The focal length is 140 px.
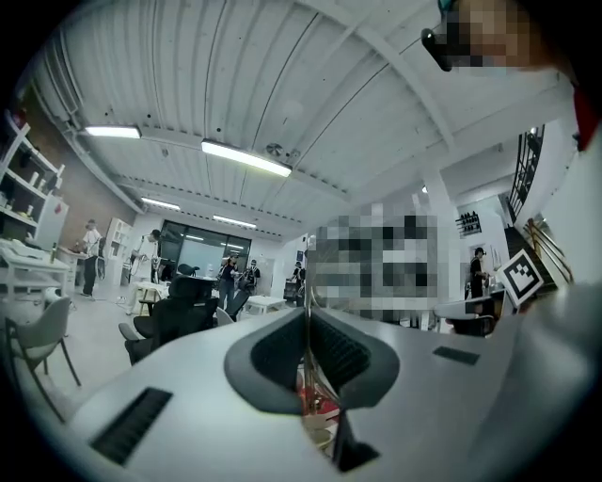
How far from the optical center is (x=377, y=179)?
211.8 cm

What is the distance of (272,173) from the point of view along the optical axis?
2316mm

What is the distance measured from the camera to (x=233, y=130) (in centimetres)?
147.4

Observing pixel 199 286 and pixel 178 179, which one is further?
pixel 178 179

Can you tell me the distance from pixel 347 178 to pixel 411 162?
3.415 feet

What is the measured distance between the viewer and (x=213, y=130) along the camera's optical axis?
4.695 feet

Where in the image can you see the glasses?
(307, 376)

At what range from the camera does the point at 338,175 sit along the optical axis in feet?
7.307

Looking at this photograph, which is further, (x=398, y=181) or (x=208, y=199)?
(x=208, y=199)

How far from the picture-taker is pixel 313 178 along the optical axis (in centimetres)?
231.3

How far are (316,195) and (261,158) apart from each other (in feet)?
4.935

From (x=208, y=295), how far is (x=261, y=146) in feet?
6.340

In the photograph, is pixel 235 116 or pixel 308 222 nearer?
pixel 235 116

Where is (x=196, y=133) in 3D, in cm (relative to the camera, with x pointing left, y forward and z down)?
(151.4, 142.2, -148.5)

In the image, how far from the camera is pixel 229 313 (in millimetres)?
1634

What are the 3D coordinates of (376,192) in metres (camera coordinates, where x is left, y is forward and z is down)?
(-1.186, 2.112, -0.760)

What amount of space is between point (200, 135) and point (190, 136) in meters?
0.163

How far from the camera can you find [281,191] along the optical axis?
9.234 feet
